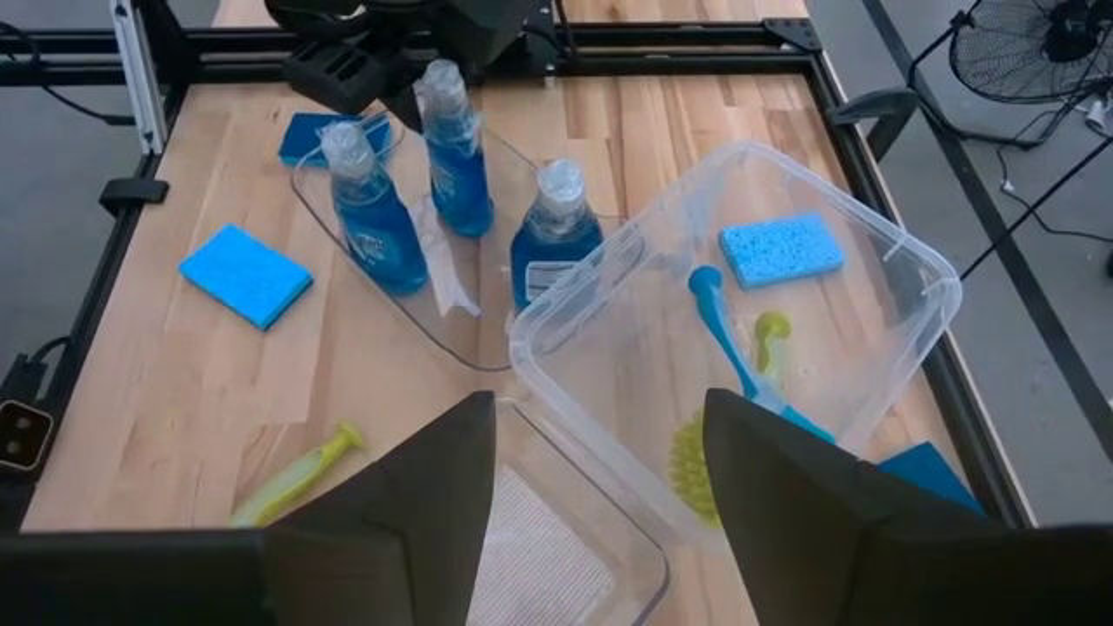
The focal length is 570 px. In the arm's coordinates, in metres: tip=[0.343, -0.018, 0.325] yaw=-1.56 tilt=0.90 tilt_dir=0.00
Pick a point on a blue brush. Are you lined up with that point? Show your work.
Blue brush: at (705, 280)
Going straight down, the gripper lands at: (558, 591)
Offset right in the picture ~ 0.131 m
Offset up in the picture ~ 0.249 m
Picture right, in the arm's axes = (cos(yaw), sin(yaw)) = (cos(-1.56), sin(-1.56)) = (0.011, -1.000)
Picture up, in the arm's axes = (-sin(yaw), cos(yaw)) = (1.000, 0.011)
Move = offset right * picture right + offset up * picture up = 0.131 * (0.011, -1.000) + 0.249 * (1.000, 0.011) = (0.250, -0.128) m
New position = tip + move = (0.343, -0.018) + (0.250, -0.128) = (0.593, -0.146) m
Length of the move = sqrt(0.250**2 + (-0.128)**2) = 0.281 m
Lined up (within 0.02 m)? 0.281 >= 0.02, so no
